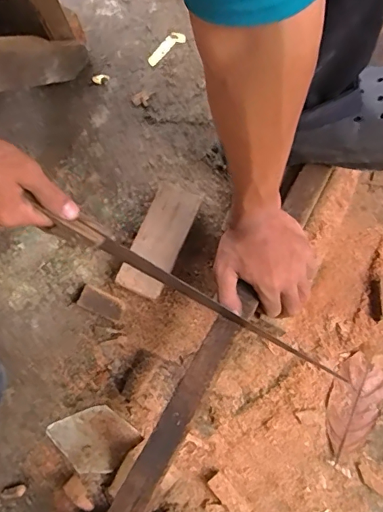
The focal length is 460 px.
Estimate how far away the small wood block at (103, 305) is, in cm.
59.8
